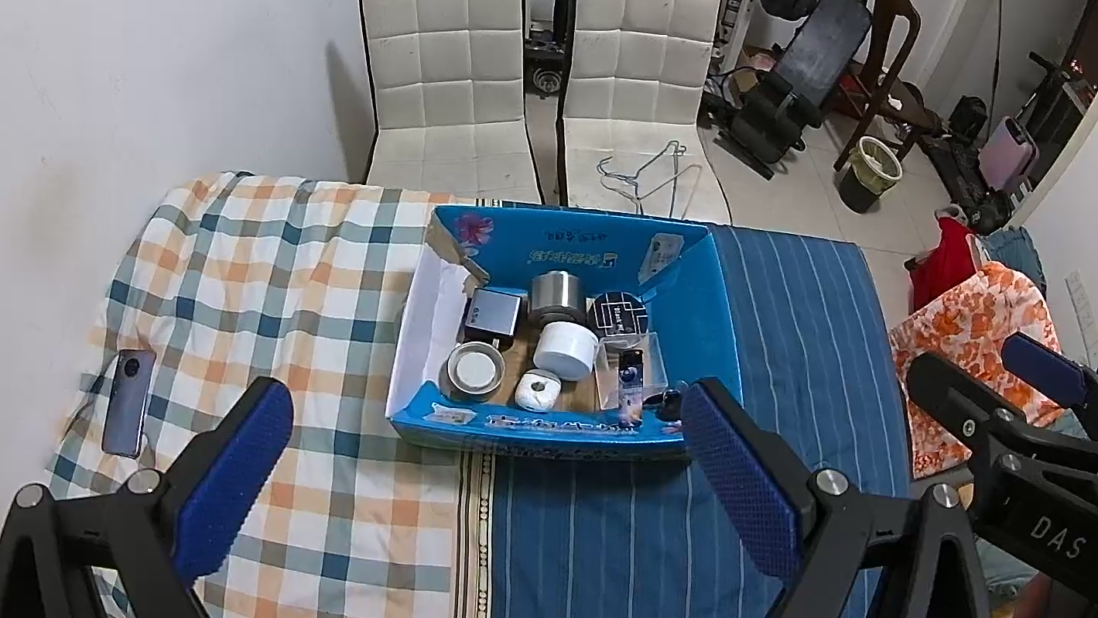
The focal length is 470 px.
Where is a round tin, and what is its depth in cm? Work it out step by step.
Pixel: (476, 370)
Edge pixels: (443, 367), (504, 373)
Apparent size = sqrt((504 - 443)**2 + (373 - 367)**2) = 61 px
Actual size ~ 6.9 cm
Distance from the camera = focal length * actual size / apparent size = 470 * 6.9 / 61 = 53.2 cm
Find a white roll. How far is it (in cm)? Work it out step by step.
Pixel: (565, 351)
Edge pixels: (538, 339), (595, 363)
Apparent size = sqrt((595 - 538)**2 + (363 - 339)**2) = 62 px
Actual size ~ 6.8 cm
Distance from the camera = focal length * actual size / apparent size = 470 * 6.8 / 62 = 51.5 cm
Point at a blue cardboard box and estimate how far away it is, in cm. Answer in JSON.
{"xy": [536, 432], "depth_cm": 40.8}
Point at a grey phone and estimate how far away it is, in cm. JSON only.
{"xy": [128, 403], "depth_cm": 48.9}
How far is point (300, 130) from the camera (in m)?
1.120
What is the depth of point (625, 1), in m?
1.024
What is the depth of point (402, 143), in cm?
123.3
